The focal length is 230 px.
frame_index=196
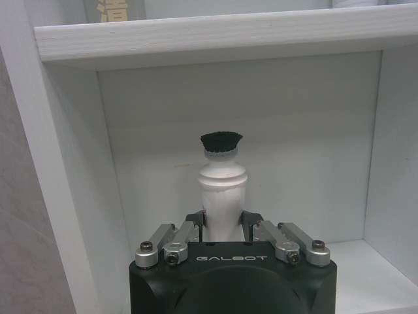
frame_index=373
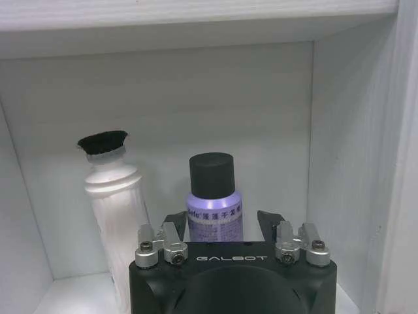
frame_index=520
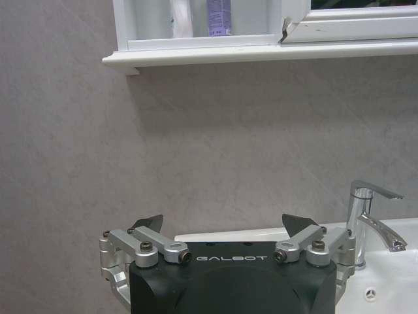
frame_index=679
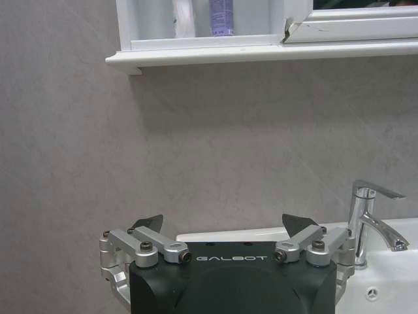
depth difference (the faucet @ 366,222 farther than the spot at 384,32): 7.2 cm
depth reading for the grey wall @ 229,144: 50.5 cm
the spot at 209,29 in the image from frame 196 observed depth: 12.2 cm
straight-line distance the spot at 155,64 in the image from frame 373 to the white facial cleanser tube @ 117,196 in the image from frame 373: 11.1 cm
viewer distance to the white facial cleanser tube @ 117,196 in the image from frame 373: 14.5 cm
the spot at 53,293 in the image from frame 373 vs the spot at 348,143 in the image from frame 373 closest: The spot at 348,143 in the image from frame 373
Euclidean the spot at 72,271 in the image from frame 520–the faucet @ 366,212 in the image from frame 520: 67.1 cm
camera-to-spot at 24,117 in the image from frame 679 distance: 47.8 cm
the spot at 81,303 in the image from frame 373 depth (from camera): 20.0 cm
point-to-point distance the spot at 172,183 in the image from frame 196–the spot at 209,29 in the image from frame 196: 14.8 cm
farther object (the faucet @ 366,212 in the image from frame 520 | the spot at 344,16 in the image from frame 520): The faucet @ 366,212 in the image from frame 520
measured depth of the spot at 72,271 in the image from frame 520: 54.1 cm
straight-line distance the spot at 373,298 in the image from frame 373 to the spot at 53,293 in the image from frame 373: 27.1 cm
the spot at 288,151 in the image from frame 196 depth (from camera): 23.4 cm
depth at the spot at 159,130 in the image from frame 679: 49.2 cm
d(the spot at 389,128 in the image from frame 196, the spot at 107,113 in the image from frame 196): 26.6 cm
